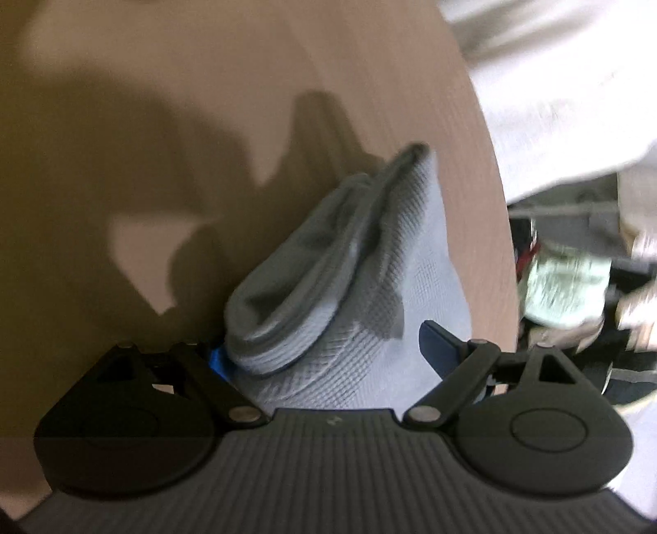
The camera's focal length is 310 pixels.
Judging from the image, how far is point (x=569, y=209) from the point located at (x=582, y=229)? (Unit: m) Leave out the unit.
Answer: 0.092
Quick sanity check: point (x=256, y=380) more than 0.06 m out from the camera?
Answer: Yes.
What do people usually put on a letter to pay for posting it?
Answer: A postage stamp
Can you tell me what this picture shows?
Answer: A black gripper is at a bundle of grey textured fabric on a light wooden surface, with some blurry clutter and white material off to the right.
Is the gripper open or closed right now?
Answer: The gripper looks open, with its two fingers spread apart.
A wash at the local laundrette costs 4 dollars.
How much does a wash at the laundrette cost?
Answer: A wash there costs 4 dollars.
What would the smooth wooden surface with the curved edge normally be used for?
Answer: It looks like a tabletop, which is normally used for putting things on.
